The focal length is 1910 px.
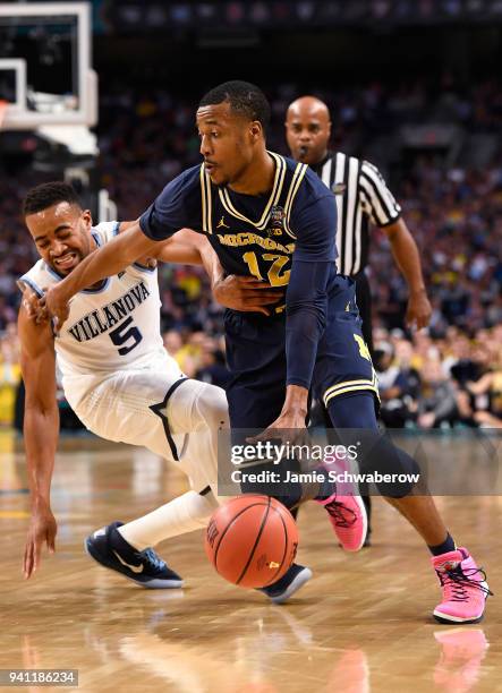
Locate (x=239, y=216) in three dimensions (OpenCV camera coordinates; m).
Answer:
(-0.04, -0.48, 7.05)

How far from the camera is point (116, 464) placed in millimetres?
17666

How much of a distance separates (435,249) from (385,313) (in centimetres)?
438

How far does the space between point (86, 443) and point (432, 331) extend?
24.7ft

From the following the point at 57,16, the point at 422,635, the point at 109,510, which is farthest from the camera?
the point at 57,16

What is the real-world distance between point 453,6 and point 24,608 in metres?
23.9

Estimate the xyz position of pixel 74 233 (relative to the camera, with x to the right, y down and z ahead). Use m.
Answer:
(-0.74, -0.47, 8.00)

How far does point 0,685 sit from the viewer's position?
18.3 ft

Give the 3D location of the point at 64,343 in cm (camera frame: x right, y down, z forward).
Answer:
(-82, -1, 839)

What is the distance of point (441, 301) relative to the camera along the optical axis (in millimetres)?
29406

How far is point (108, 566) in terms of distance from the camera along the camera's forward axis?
27.5ft

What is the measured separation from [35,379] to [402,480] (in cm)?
160

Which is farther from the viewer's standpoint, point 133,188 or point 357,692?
point 133,188

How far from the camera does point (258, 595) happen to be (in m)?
8.04

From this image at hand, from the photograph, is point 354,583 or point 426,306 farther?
point 426,306

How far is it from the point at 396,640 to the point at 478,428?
14154 mm

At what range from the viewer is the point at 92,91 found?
777 inches

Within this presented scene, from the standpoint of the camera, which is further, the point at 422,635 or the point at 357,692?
the point at 422,635

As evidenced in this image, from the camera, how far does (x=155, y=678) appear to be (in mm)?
5801

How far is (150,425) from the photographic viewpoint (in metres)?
8.20

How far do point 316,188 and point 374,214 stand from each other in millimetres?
2905

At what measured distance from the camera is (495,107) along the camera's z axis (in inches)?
1588

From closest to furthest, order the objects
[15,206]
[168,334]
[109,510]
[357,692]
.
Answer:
[357,692]
[109,510]
[168,334]
[15,206]
